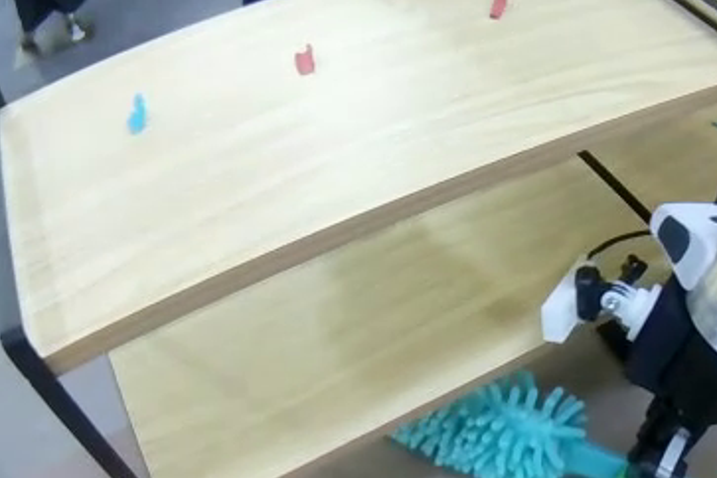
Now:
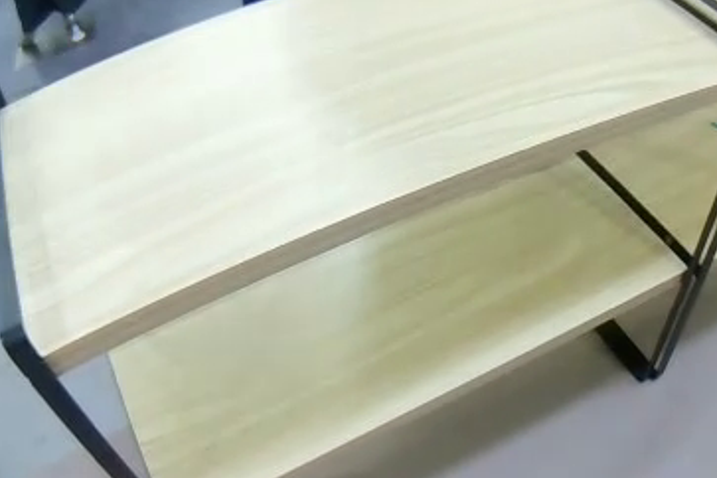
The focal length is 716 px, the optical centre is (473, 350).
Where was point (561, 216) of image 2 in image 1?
[563, 216]
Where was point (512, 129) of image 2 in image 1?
[515, 129]
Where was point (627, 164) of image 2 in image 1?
[628, 166]
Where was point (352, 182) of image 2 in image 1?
[355, 182]
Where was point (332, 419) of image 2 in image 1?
[334, 420]
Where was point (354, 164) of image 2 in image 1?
[357, 164]
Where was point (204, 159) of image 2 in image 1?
[206, 158]
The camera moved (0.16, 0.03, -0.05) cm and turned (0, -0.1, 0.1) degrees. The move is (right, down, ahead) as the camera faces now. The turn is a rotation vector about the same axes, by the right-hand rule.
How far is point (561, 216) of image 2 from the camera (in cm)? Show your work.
Same point in image 1: (563, 216)
Lens distortion: small
Without the rotation = (563, 216) rotated by (0, 0.1, -0.1) degrees = (564, 216)
Shift in x = 564 - 561 = 3 px, too small to triangulate
Estimated depth ≈ 55.2 cm
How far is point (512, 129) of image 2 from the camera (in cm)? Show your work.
Same point in image 1: (515, 129)
Lens distortion: too large to triangulate
Estimated depth ≈ 33.3 cm
